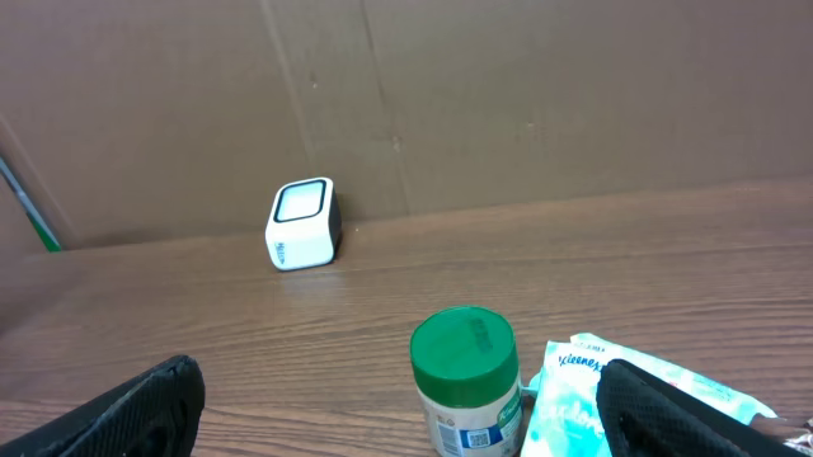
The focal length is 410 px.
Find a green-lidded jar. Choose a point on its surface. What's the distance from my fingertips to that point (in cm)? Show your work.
Where the fingertips would meet: at (402, 378), depth ≈ 9.5 cm
Green-lidded jar: at (464, 357), depth ≈ 23.8 cm
Forward = object depth - fingertip depth = 23.8 - 9.5 = 14.3 cm
Right of the fingertips ≈ 3.6 cm
Down from the fingertips ≈ 4.1 cm
Total distance = √(forward² + right² + down²) = √(14.3² + 3.6² + 4.1²) = 15.3 cm
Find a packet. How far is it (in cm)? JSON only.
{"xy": [565, 430], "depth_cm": 23.3}
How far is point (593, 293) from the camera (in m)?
0.389
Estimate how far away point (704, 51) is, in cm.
47.3
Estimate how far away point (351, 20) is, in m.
0.552
